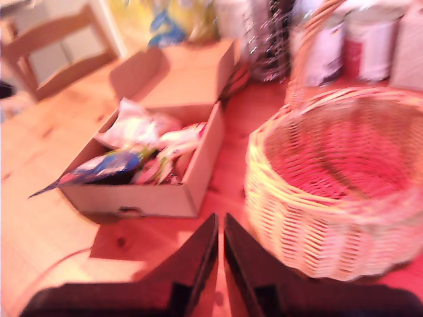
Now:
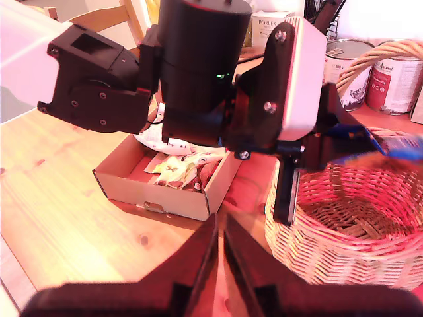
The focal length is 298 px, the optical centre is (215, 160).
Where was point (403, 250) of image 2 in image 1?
[398, 207]
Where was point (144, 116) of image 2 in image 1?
moved
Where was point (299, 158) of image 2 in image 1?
moved
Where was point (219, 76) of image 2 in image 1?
moved
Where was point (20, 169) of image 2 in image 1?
out of view
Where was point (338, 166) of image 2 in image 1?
[319, 137]
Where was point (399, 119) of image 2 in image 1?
[377, 87]
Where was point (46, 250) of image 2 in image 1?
[17, 271]
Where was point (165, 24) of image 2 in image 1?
moved
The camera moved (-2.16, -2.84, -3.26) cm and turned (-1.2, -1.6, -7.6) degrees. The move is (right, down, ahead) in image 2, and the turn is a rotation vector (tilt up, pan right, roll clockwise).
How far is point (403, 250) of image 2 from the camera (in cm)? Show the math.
Match in image 1: (398, 207)
Lens distortion: small
With the camera's turn undone = (398, 207) rotated by (1.2, 1.6, 7.6) degrees = (401, 226)
Shift in y = 226 - 250 = -24 px
Pixels from centre = 226 - 160 = 66 px
Depth = (focal length × move down - pixels from centre × move ahead) / shift = (298 × (-2.84) - 66 × (-3.26)) / (-24) = (-846.32 - (-215.16)) / (-24) = -631.16 / (-24) = 26.3 cm
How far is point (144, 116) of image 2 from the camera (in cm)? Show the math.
Match in image 1: it moved, so can't triangulate
Depth by eye ≈ 21.7 cm
